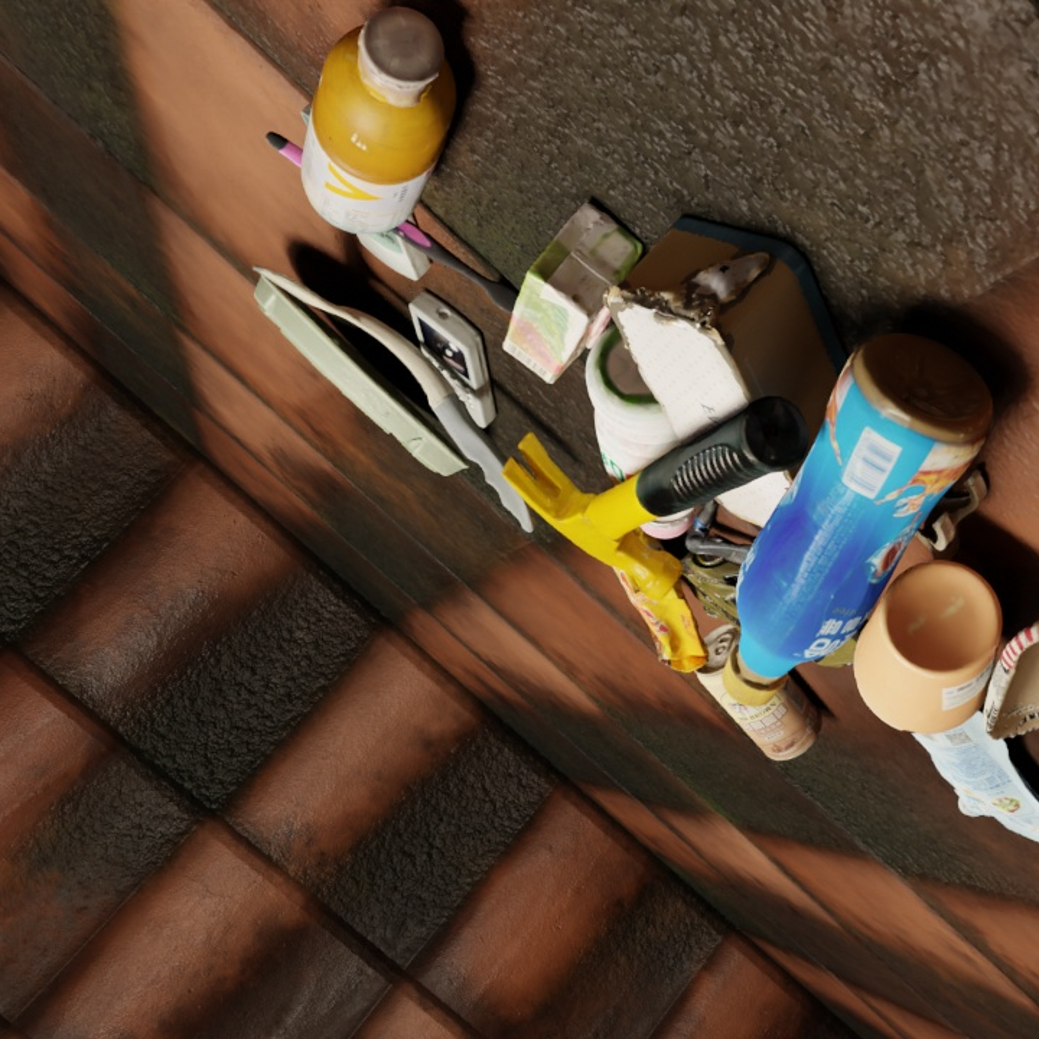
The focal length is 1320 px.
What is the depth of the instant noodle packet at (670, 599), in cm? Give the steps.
Edge pixels: (629, 534), (701, 669)
Real size across the view ~ 11.8 cm
Size in pixels = sqrt((701 - 629)**2 + (669 - 534)**2) = 153 px
Depth = focal length * real size / size in pixels = 1320 * 11.8 / 153 = 101.8 cm
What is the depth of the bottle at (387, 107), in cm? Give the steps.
Edge pixels: (411, 8), (341, 230)
Real size across the view ~ 12.0 cm
Size in pixels = sqrt((411 - 341)**2 + (230 - 8)**2) = 233 px
Depth = focal length * real size / size in pixels = 1320 * 12.0 / 233 = 68.0 cm
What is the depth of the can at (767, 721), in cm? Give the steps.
Edge pixels: (705, 636), (809, 749)
Real size across the view ~ 12.5 cm
Size in pixels = sqrt((809 - 705)**2 + (749 - 636)**2) = 154 px
Depth = focal length * real size / size in pixels = 1320 * 12.5 / 154 = 107.1 cm
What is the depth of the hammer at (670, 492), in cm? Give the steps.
Edge pixels: (508, 482), (809, 434)
Real size across the view ~ 15.7 cm
Size in pixels = sqrt((809 - 508)**2 + (482 - 434)**2) = 305 px
Depth = focal length * real size / size in pixels = 1320 * 15.7 / 305 = 67.9 cm
